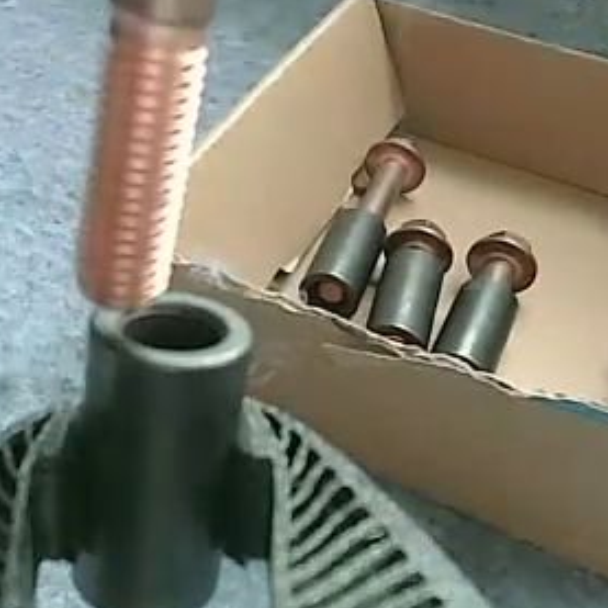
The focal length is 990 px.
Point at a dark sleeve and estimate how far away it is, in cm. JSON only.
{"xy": [163, 372], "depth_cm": 10.2}
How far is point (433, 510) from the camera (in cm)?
24.2
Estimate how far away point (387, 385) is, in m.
0.23
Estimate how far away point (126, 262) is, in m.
0.10
